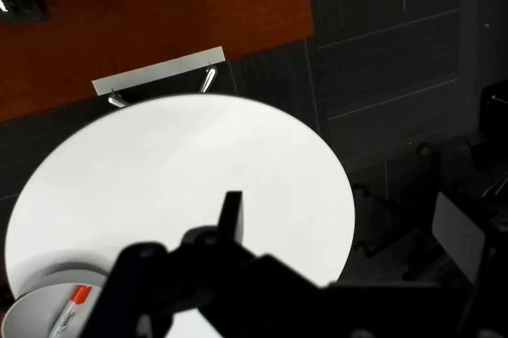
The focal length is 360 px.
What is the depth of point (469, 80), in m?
1.616
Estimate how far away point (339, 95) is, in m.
1.477
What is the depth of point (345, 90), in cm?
147.4
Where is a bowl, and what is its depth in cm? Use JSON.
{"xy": [25, 314], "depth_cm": 56.5}
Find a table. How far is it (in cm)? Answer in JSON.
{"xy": [161, 168], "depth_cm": 54.4}
